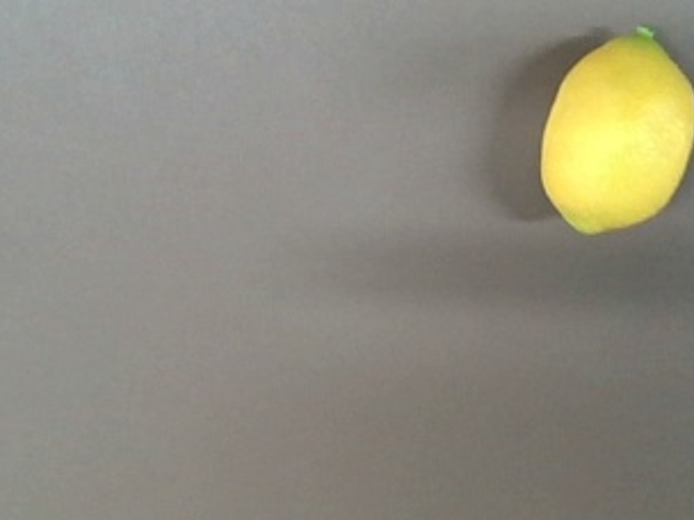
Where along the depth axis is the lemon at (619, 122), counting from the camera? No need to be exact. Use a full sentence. From where the picture was taken, the lemon at (619, 122) is about 37 centimeters away.
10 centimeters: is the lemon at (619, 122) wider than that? no
